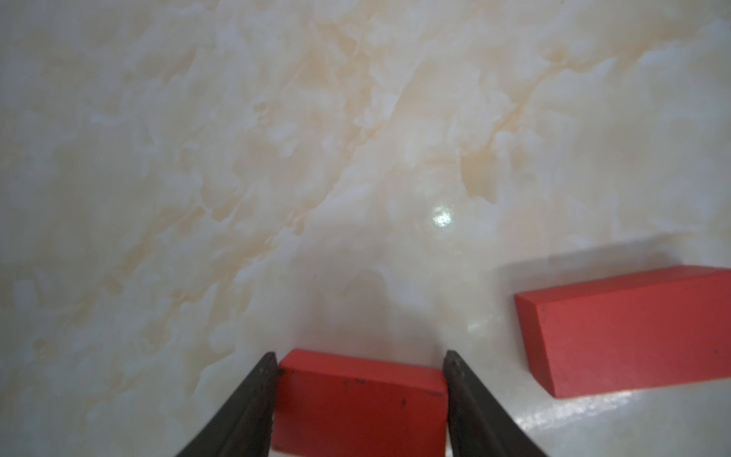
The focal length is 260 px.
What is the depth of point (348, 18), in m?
0.113
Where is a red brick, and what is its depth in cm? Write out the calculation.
Pixel: (356, 407)
Endpoints: (276, 401), (447, 415)
Apparent size = sqrt((447 - 276)^2 + (415 - 401)^2) = 172 px
Physical size: about 5.8 cm
Depth = focal length * physical size / apparent size = 260 * 5.8 / 172 = 8.8 cm
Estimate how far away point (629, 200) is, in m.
0.095
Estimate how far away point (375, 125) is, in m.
0.108
